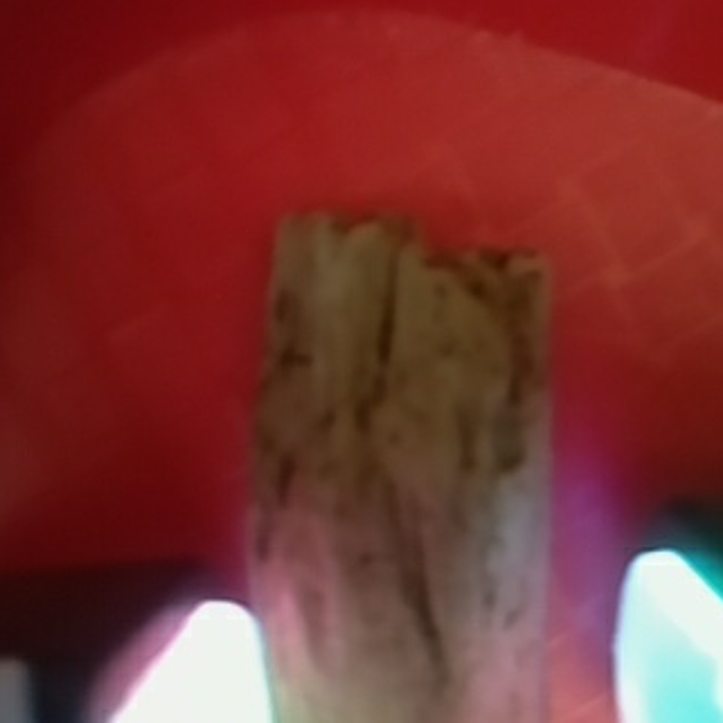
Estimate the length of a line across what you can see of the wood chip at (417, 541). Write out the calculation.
Actual size ≈ 2.1 cm
Endpoints: (250, 545), (549, 539)
Size in pixels = √((549 − 250)² + (545 − 539)²) = 299 px
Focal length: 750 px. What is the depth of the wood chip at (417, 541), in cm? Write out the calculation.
Depth = focal length × actual size / size in pixels = 750 × 2.1 / 299 = 5.3 cm
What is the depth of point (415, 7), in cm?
6.0
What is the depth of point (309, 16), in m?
0.060
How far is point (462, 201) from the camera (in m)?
0.062
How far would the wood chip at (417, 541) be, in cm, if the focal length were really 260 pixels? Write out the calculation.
Depth = focal length × actual size / size in pixels = 260 × 2.1 / 299 = 1.8 cm
